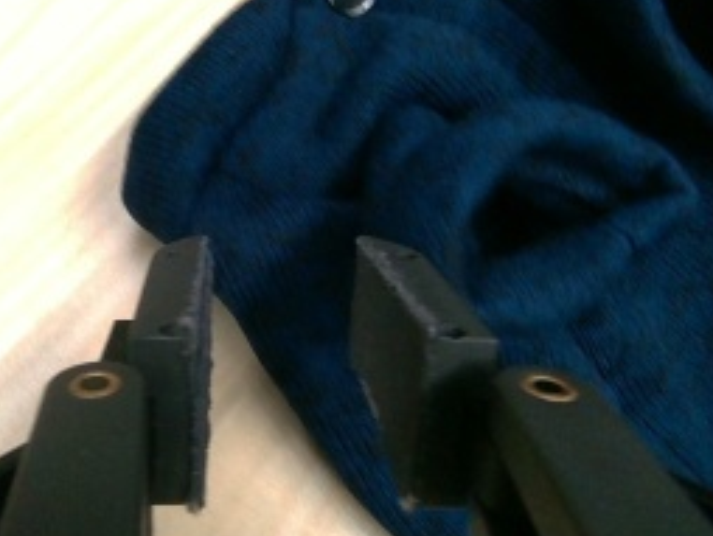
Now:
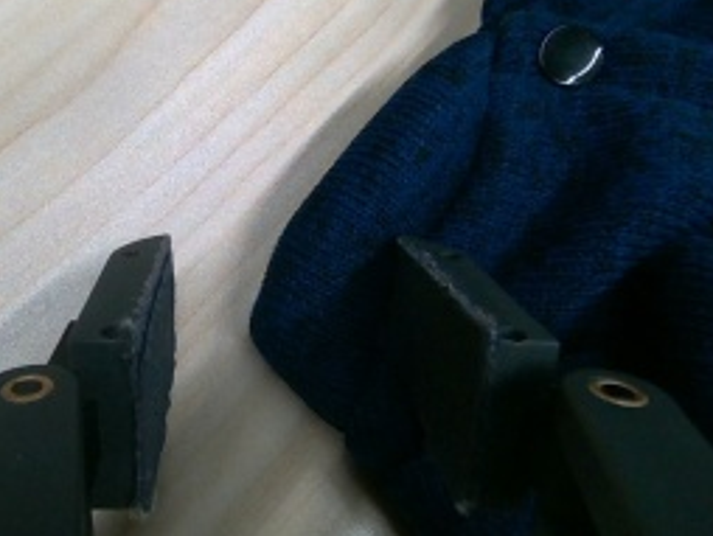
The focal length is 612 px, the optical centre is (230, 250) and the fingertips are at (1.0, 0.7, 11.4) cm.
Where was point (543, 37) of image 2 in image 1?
out of view
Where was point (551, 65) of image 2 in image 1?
[337, 0]
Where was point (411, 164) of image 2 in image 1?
[222, 66]
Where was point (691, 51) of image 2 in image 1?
out of view
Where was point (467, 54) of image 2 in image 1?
out of view
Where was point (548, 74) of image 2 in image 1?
[335, 6]
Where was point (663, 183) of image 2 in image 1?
[393, 67]
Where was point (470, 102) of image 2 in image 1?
[269, 24]
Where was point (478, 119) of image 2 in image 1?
[279, 38]
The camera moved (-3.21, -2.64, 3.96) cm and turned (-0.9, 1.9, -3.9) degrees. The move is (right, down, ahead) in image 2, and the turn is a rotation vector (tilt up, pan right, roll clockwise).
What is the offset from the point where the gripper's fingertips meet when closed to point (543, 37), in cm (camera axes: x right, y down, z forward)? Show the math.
Match in image 1: out of view, so can't triangulate
Depth ≈ 11.6 cm
Right of the camera = (x - centre x) * depth / focal length = (543 - 230) * 11.6 / 612 = 5.9 cm
Down from the camera = (y - centre y) * depth / focal length = (37 - 250) * 11.6 / 612 = -4.0 cm
From the fingertips = (right, down, depth) - fingertips = (5.9, -4.0, 11.6) - (1.0, 0.7, 11.4) = (4.9, -4.7, 0.2) cm
Between the fingers? no
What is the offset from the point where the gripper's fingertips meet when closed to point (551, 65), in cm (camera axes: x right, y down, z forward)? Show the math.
Match in image 1: (337, 0)
Lens distortion: small
Corrected for the turn = (337, 0) rotated by (0.9, -1.9, 3.9) degrees = (334, -3)
Disparity in x = 334 - 551 = -217 px
Pixels from centre = 334 - 230 = 104 px
Depth = (focal length * move right - pixels from centre * move ahead) / disparity = (612 * (-3.21) - 104 * 3.96) / (-217) = (-1964.52 - 411.84) / (-217) = -2376.36 / (-217) = 11.0 cm
Right of the camera = (x - centre x) * depth / focal length = (551 - 230) * 11.0 / 612 = 5.8 cm
Down from the camera = (y - centre y) * depth / focal length = (65 - 250) * 11.0 / 612 = -3.3 cm
From the fingertips = (right, down, depth) - fingertips = (5.8, -3.3, 11.0) - (1.0, 0.7, 11.4) = (4.8, -4.0, -0.4) cm
Between the fingers? no
